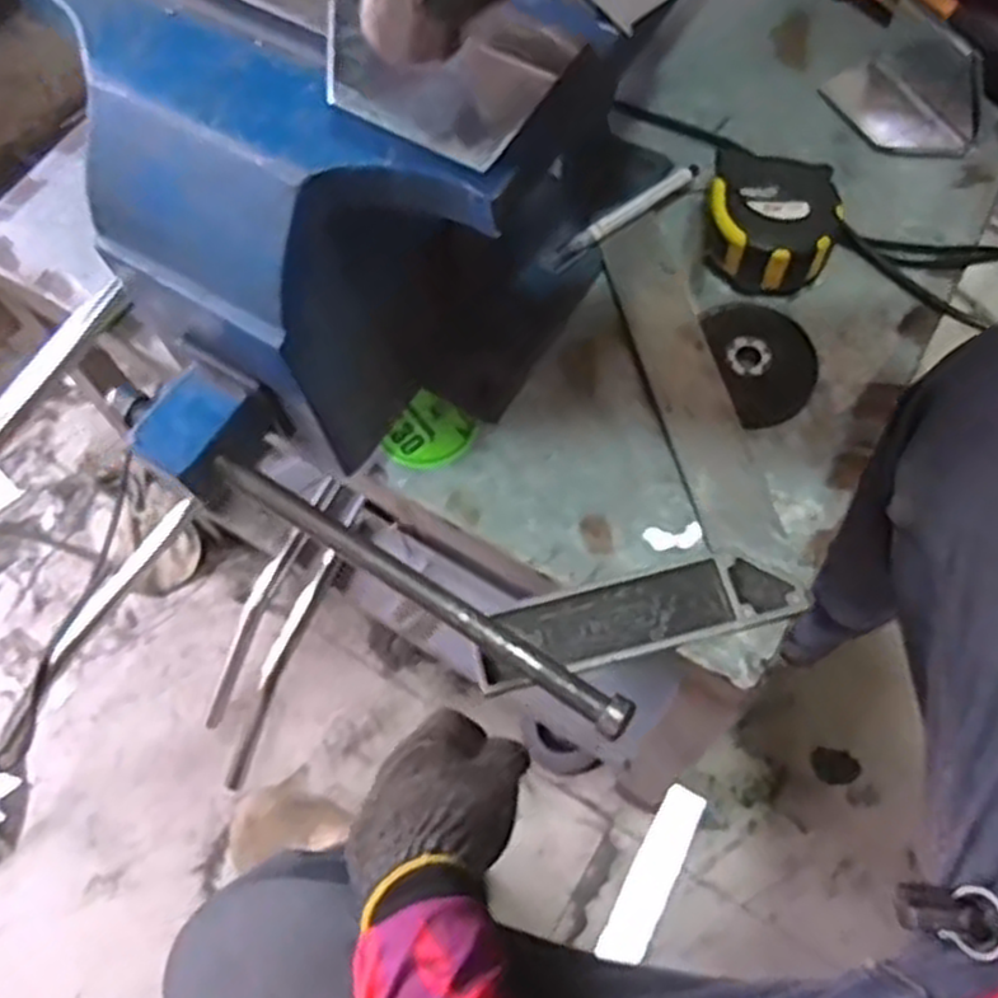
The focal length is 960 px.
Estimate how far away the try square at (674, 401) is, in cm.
58.2
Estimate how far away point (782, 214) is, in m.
0.603
